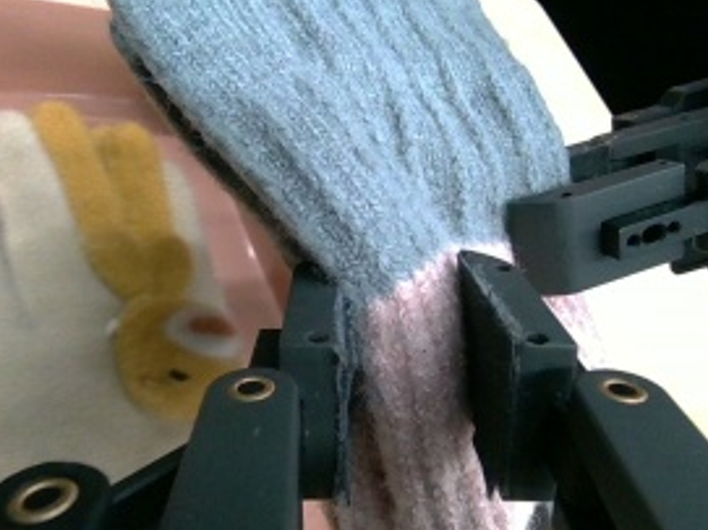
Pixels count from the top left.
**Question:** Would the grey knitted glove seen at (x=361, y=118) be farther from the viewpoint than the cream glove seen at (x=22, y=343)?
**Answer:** No.

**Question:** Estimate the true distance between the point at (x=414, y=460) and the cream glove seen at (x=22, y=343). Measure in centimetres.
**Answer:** Around 12.5 cm, point to point.

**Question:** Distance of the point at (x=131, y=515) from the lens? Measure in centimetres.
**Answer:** The camera is 6.2 cm from the point at (x=131, y=515).

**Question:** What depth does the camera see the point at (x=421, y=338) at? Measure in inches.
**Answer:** Around 3.7 in.

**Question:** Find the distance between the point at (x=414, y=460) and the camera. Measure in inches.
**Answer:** The depth is 3.6 in.

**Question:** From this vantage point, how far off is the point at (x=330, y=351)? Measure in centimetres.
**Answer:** Estimated at 7.5 cm.

